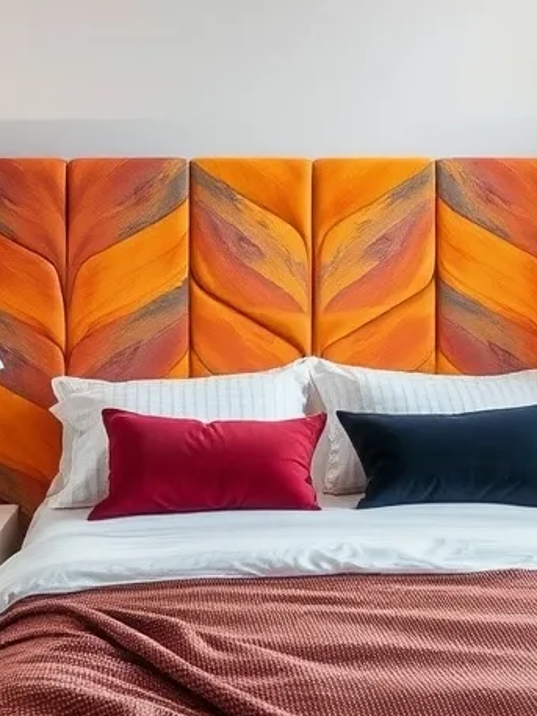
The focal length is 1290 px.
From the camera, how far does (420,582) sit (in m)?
2.69

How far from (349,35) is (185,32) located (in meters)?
0.49

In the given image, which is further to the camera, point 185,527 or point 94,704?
point 185,527

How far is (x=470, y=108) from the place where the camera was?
3.85 meters

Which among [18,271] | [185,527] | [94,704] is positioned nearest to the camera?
[94,704]

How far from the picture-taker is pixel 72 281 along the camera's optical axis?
147 inches

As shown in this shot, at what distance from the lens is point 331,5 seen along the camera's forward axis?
378 centimetres

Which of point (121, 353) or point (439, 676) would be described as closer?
point (439, 676)

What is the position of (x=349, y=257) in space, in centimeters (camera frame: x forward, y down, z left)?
(376, -29, -24)

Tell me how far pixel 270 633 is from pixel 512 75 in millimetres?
2135

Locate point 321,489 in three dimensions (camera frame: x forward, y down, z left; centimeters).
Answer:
(355, 35, -14)

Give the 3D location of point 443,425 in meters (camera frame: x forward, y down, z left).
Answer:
(3.39, 0.17, -0.45)

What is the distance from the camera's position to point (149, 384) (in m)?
3.60

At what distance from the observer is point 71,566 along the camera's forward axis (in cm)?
269

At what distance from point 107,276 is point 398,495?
3.48 feet

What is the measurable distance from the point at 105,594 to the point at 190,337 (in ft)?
4.31

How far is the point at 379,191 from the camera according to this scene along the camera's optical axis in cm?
376

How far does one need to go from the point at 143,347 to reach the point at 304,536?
1.00m

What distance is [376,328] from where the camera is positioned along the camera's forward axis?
3.79m

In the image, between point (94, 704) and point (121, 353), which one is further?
point (121, 353)

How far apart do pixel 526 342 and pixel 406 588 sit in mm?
1397

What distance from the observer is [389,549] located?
2.83m

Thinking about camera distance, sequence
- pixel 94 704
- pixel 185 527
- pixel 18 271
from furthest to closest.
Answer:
pixel 18 271
pixel 185 527
pixel 94 704
